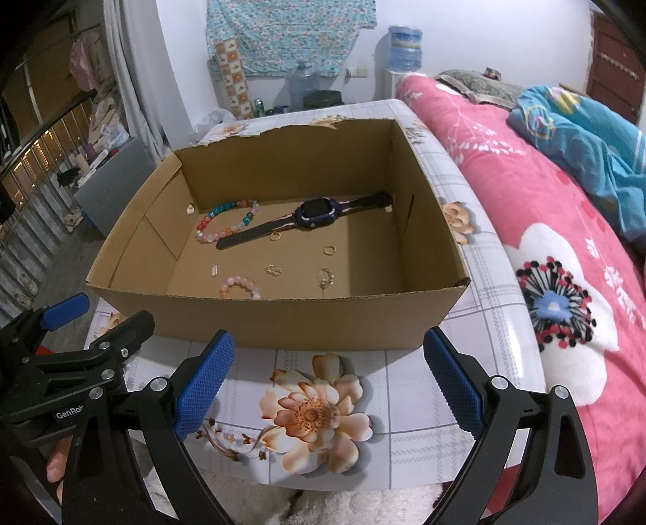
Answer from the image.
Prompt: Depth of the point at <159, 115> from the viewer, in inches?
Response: Around 49.2 inches

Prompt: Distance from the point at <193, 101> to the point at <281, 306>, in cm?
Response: Around 197.7 centimeters

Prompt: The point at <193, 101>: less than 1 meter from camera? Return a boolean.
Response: False

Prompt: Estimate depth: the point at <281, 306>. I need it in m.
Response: Around 0.127 meters

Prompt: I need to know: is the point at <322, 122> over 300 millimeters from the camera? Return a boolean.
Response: True

